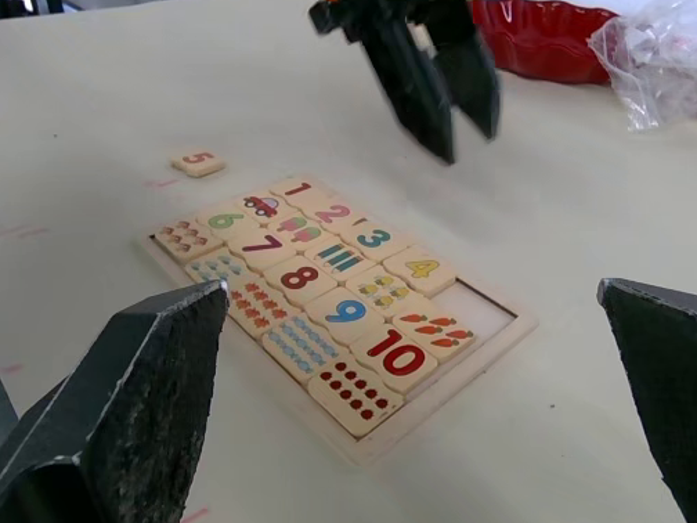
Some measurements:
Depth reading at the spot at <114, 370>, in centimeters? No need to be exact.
Depth: 7 cm.
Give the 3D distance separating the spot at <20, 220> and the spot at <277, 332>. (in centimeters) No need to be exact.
~20 cm
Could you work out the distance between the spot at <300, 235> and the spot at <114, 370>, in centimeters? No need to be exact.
The distance is about 26 cm.
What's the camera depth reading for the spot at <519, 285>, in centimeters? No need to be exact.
30 cm, roughly.
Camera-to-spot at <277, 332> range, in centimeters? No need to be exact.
Depth: 26 cm.
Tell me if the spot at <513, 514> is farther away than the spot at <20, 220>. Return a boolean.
false
